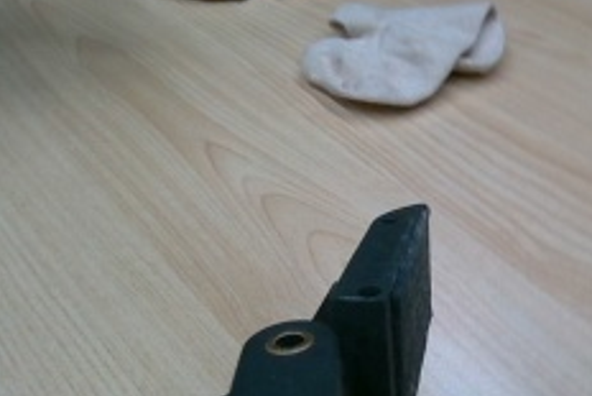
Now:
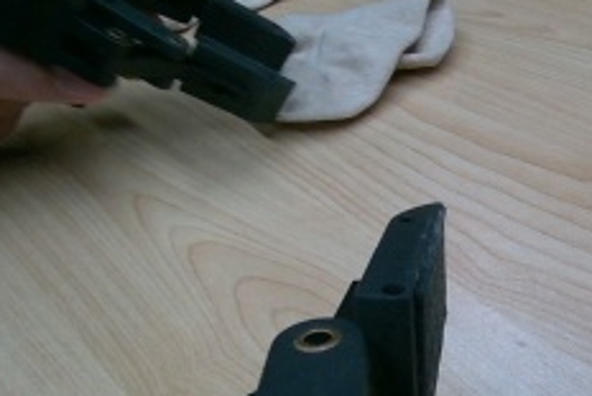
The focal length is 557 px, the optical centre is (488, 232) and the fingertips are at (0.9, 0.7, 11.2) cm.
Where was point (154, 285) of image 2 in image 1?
[231, 224]
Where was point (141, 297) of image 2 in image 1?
[220, 233]
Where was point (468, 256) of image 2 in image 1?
[516, 241]
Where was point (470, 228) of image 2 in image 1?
[519, 218]
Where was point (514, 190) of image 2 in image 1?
[555, 191]
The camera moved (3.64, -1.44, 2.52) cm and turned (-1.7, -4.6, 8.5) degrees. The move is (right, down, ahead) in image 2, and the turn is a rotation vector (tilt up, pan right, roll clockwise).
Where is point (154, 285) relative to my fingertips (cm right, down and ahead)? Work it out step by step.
In image 1: (231, 224)
Lens distortion: small
Corrected for the turn = (231, 224) rotated by (1.7, 4.6, -8.5) degrees = (284, 242)
Shift in x = 284 - 154 = 130 px
Pixels from centre = 284 - 488 = -204 px
Depth = (focal length * move right - pixels from centre * move ahead) / shift = (557 * 3.64 - (-204) * 2.52) / 130 = (2027.48 - (-514.08)) / 130 = 2541.56 / 130 = 19.6 cm
Right of the camera = (x - centre x) * depth / focal length = (154 - 488) * 19.6 / 557 = -11.8 cm
Down from the camera = (y - centre y) * depth / focal length = (285 - 232) * 19.6 / 557 = 1.9 cm
Offset = (right, down, depth) - fingertips = (-11.8, 1.9, 19.6) - (0.9, 0.7, 11.2) = (-12.7, 1.2, 8.4) cm
Between the fingers? no
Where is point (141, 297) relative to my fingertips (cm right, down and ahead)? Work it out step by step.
In image 1: (220, 233)
Lens distortion: small
Corrected for the turn = (220, 233) rotated by (1.7, 4.6, -8.5) degrees = (275, 252)
Shift in x = 275 - 141 = 134 px
Pixels from centre = 275 - 488 = -213 px
Depth = (focal length * move right - pixels from centre * move ahead) / shift = (557 * 3.64 - (-213) * 2.52) / 134 = (2027.48 - (-536.76)) / 134 = 2564.24 / 134 = 19.1 cm
Right of the camera: about -12.0 cm
Down from the camera: about 2.3 cm
Offset = (right, down, depth) - fingertips = (-12.0, 2.3, 19.1) - (0.9, 0.7, 11.2) = (-12.9, 1.6, 7.9) cm
Between the fingers? no
